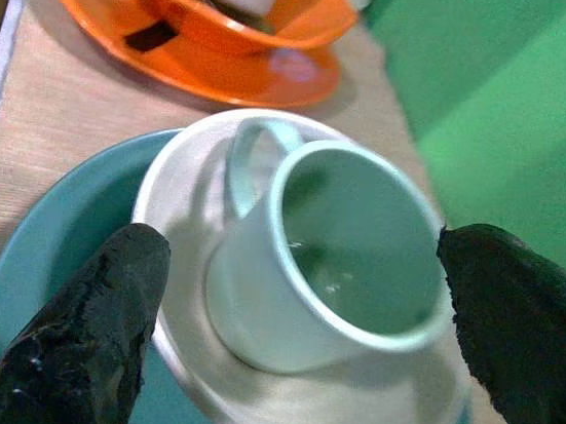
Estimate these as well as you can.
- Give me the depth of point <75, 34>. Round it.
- 25 cm, roughly.
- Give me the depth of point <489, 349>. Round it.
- 8 cm, roughly.
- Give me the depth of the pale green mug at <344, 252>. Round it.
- 19 cm, roughly.
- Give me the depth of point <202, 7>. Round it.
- 21 cm, roughly.
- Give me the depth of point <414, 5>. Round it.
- 39 cm, roughly.
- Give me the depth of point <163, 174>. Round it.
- 16 cm, roughly.
